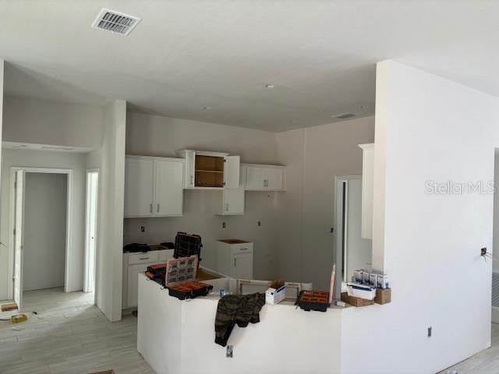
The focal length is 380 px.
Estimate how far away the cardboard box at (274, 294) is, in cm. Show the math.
Opposite edges: (265, 295), (285, 295)
Actual span ≈ 16.9 cm
Apparent span = 285 - 265 = 20 px
Depth = focal length * actual span / apparent span = 380 * 16.9 / 20 = 321.1 cm
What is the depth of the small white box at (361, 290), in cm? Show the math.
Opposite edges: (347, 288), (375, 294)
Actual span ≈ 24.3 cm
Apparent span = sqrt((375 - 347)^2 + (294 - 288)^2) = 29 px
Depth = focal length * actual span / apparent span = 380 * 24.3 / 29 = 318.4 cm
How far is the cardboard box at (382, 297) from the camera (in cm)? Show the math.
Opposite edges: (374, 297), (391, 297)
Actual span ≈ 14.0 cm
Apparent span = 391 - 374 = 17 px
Depth = focal length * actual span / apparent span = 380 * 14.0 / 17 = 312.9 cm
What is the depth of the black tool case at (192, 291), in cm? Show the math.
Opposite edges: (168, 294), (212, 286)
Actual span ≈ 39.1 cm
Apparent span = sqrt((212 - 168)^2 + (294 - 286)^2) = 45 px
Depth = focal length * actual span / apparent span = 380 * 39.1 / 45 = 330.2 cm
